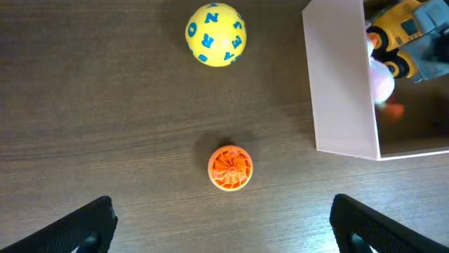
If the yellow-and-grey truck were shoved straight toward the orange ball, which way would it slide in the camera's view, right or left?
left

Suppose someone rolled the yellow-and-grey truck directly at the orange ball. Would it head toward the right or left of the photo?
left

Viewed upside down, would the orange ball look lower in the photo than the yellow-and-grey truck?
no

